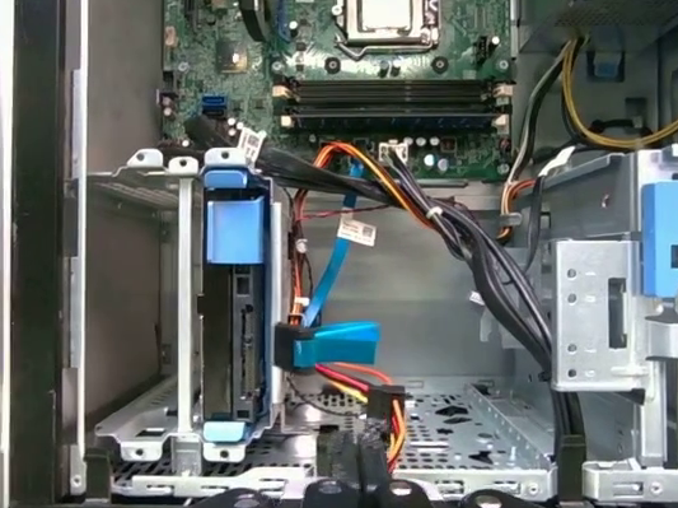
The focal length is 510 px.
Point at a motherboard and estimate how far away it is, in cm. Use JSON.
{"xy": [372, 46], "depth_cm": 34.9}
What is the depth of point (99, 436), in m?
0.209
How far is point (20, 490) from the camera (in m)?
0.194
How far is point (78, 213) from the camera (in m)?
0.202
